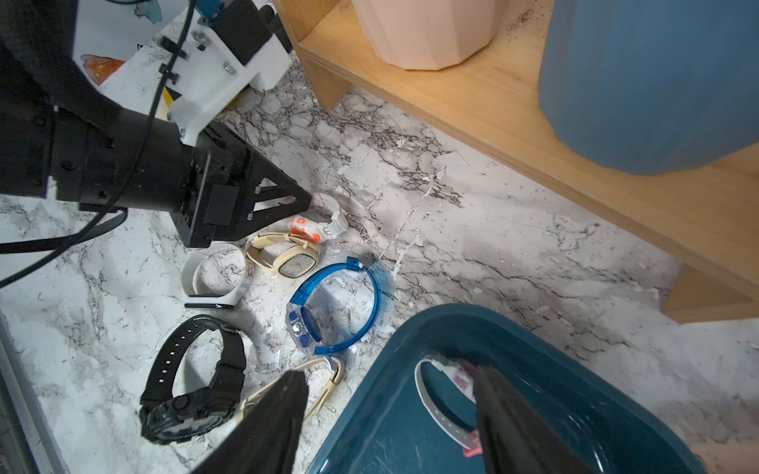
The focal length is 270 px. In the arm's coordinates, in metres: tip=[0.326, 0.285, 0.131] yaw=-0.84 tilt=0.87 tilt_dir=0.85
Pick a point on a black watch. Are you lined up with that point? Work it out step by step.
Black watch: at (175, 418)
Where the gripper would land if it went straight down: (403, 371)
Error right in the image: about -0.149 m
Error up in the image: about -0.028 m
Image right, in the arm's axes = (cos(yaw), sin(yaw)) = (cos(-0.84), sin(-0.84)) = (0.667, -0.745)
Image up, in the arm's axes = (-sin(yaw), cos(yaw)) = (0.745, 0.667)
Move = error right * image right + error up * image up = -0.149 * (0.667, -0.745) + (-0.028) * (0.745, 0.667) = (-0.120, 0.092) m
New position = tip + move = (0.326, 0.285) + (-0.120, 0.092) = (0.206, 0.377) m
Length of the move = sqrt((-0.120)^2 + 0.092^2) = 0.151 m
Lined up (within 0.02 m)? 0.151 >= 0.02, so no
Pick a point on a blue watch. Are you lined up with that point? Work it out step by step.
Blue watch: at (304, 331)
Where the gripper would land if it went straight down: (403, 371)
Error right in the image: about -0.072 m
Error up in the image: about 0.024 m
Image right, in the arm's axes = (cos(yaw), sin(yaw)) = (cos(-0.84), sin(-0.84)) = (0.667, -0.745)
Image up, in the arm's axes = (-sin(yaw), cos(yaw)) = (0.745, 0.667)
Move = error right * image right + error up * image up = -0.072 * (0.667, -0.745) + 0.024 * (0.745, 0.667) = (-0.030, 0.070) m
New position = tip + move = (0.326, 0.285) + (-0.030, 0.070) = (0.296, 0.355) m
Length of the move = sqrt((-0.030)^2 + 0.070^2) = 0.076 m
Lined up (within 0.02 m)? 0.076 >= 0.02, so no
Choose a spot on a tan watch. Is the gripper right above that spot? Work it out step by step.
Tan watch: at (299, 259)
Where the gripper would land if it went straight down: (403, 371)
Error right in the image: about -0.092 m
Error up in the image: about 0.084 m
Image right, in the arm's axes = (cos(yaw), sin(yaw)) = (cos(-0.84), sin(-0.84)) = (0.667, -0.745)
Image up, in the arm's axes = (-sin(yaw), cos(yaw)) = (0.745, 0.667)
Move = error right * image right + error up * image up = -0.092 * (0.667, -0.745) + 0.084 * (0.745, 0.667) = (0.001, 0.125) m
New position = tip + move = (0.326, 0.285) + (0.001, 0.125) = (0.327, 0.410) m
Length of the move = sqrt(0.001^2 + 0.125^2) = 0.125 m
Lined up (within 0.02 m)? 0.125 >= 0.02, so no
